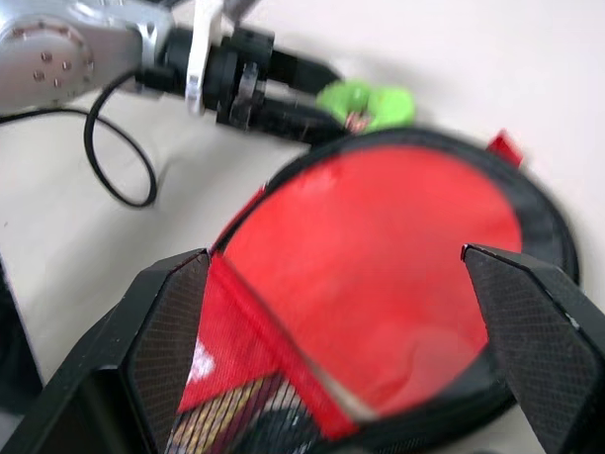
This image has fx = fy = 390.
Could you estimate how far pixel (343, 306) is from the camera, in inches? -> ~7.8 inches.
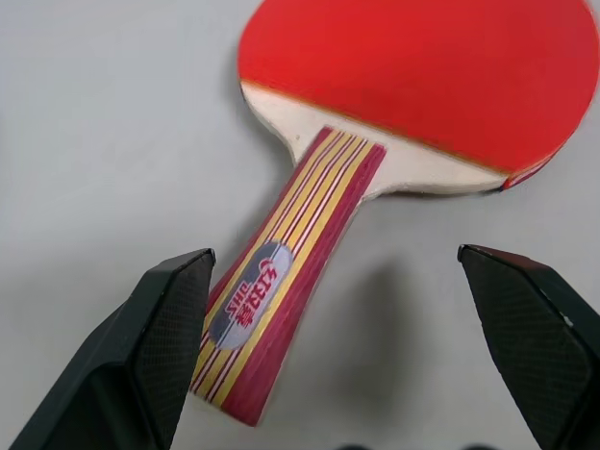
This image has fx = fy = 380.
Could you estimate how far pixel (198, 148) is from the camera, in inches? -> ~5.9 inches.
